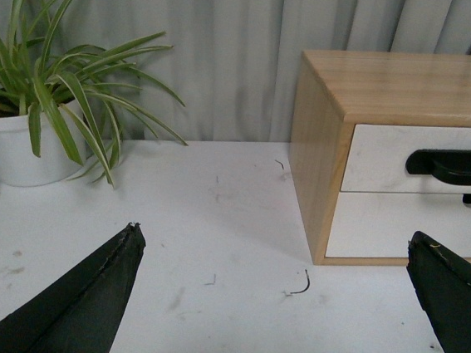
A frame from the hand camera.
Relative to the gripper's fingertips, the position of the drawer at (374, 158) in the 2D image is higher.
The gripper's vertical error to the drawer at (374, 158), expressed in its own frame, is 9.8 centimetres down.
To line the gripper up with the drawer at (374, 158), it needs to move 12.7 centimetres to the right.
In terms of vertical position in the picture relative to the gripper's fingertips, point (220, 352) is further down.
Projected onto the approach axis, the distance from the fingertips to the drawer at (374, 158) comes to 21.4 centimetres.
